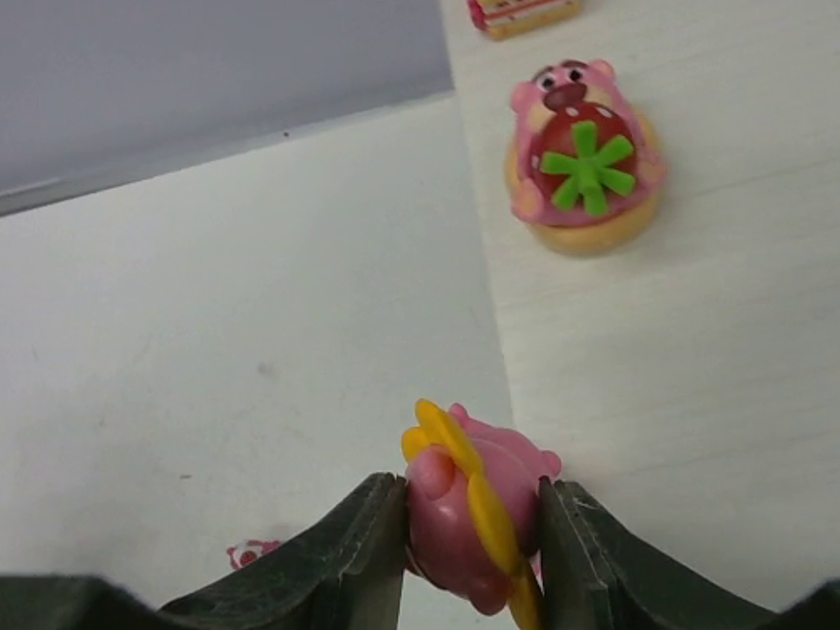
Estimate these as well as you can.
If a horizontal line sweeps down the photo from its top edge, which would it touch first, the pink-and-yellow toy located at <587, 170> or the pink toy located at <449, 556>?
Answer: the pink-and-yellow toy
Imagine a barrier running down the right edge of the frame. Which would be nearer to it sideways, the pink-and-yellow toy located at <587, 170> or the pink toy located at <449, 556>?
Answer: the pink-and-yellow toy
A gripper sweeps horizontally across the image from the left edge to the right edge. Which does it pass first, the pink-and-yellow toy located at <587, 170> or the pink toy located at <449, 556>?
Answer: the pink toy
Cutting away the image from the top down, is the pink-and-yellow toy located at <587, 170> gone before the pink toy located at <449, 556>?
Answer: yes
